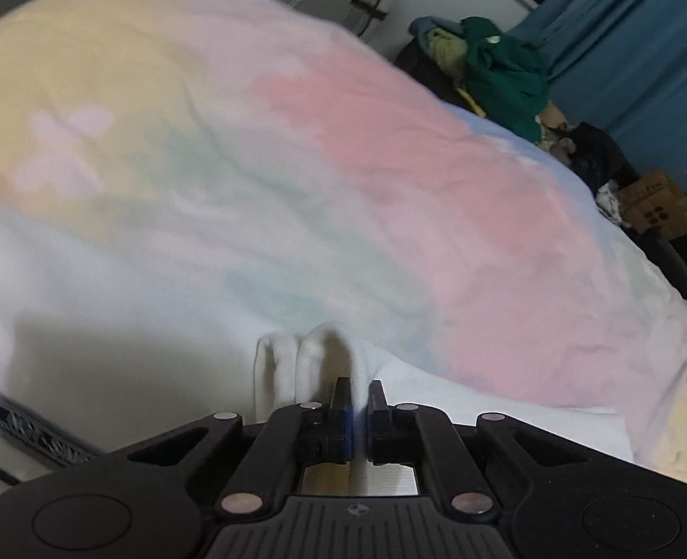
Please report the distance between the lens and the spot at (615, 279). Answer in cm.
44.0 centimetres

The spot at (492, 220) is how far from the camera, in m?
0.355 metres

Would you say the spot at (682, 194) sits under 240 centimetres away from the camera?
Yep

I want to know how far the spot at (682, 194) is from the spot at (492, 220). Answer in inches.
64.1 inches

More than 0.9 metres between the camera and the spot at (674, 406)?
Nope

